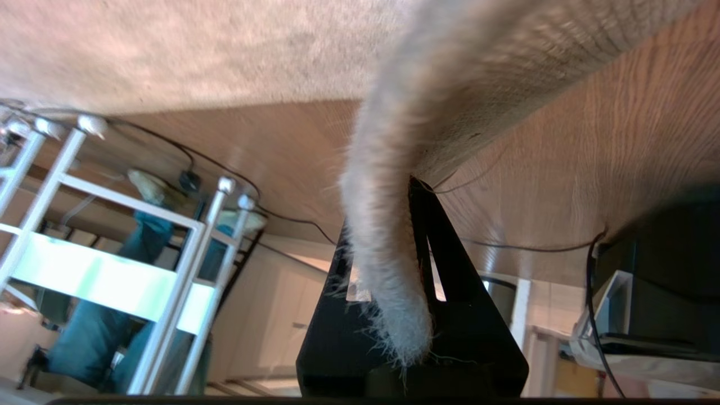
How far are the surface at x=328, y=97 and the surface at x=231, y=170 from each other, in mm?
564mm
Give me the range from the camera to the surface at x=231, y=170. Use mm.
987mm
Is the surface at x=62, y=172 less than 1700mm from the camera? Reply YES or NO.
YES
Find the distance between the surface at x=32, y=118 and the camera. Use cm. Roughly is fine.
96cm
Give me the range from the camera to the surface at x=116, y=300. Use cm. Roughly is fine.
110cm
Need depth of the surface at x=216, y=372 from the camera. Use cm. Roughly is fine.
201cm
